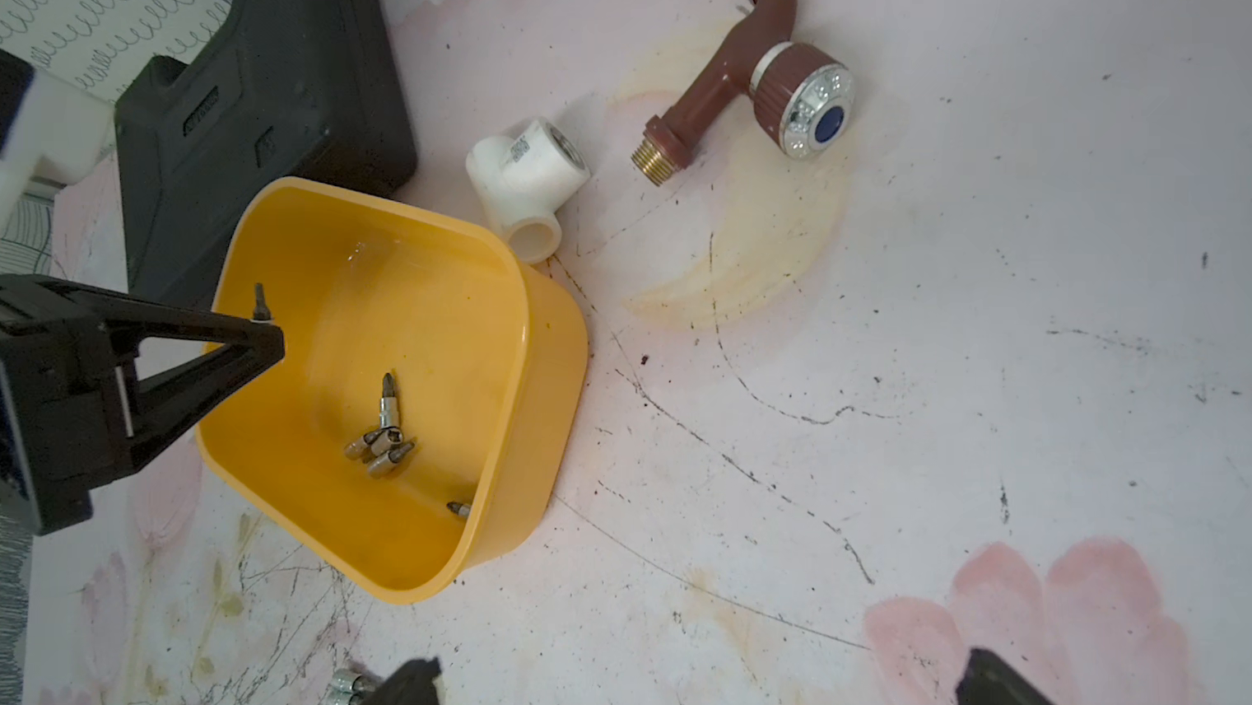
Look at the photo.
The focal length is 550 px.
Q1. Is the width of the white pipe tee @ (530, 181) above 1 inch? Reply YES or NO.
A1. YES

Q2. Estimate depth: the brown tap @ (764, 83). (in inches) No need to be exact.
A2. approximately 9 inches

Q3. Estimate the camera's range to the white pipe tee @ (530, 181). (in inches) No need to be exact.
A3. approximately 11 inches

